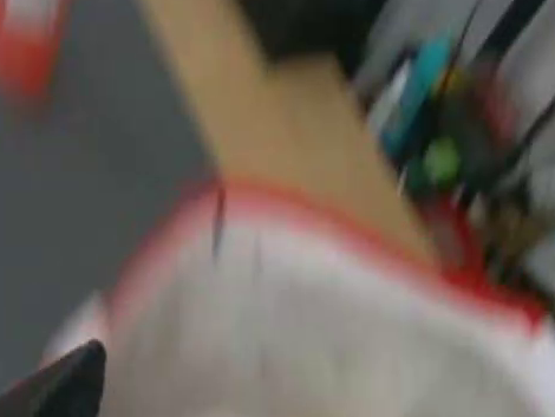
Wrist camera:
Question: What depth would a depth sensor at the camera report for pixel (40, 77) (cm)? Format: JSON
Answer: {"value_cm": 54.0}

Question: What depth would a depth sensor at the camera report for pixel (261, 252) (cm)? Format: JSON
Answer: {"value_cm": 24.2}

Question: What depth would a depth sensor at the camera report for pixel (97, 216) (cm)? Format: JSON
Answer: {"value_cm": 52.1}

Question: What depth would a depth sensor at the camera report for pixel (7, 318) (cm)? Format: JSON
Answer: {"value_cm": 44.2}

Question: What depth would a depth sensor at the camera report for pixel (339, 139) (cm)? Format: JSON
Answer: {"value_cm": 74.1}

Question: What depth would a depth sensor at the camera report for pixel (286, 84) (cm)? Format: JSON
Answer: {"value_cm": 74.0}

